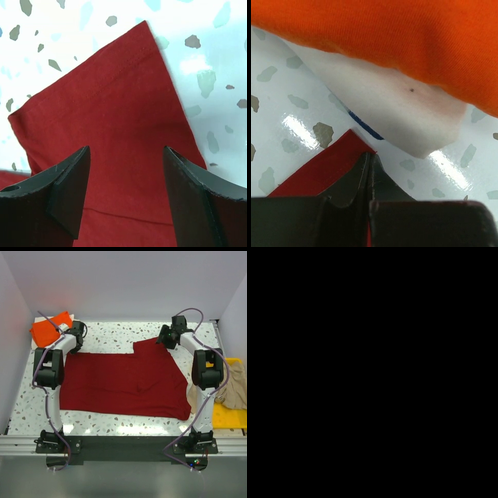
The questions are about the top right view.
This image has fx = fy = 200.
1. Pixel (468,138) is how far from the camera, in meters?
0.15 m
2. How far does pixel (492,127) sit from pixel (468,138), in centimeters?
2 cm
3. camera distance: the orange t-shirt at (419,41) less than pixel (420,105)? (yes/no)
yes
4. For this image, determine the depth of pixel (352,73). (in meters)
0.08 m
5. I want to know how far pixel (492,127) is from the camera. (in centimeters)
15 cm
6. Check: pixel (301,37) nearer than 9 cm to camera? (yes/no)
yes
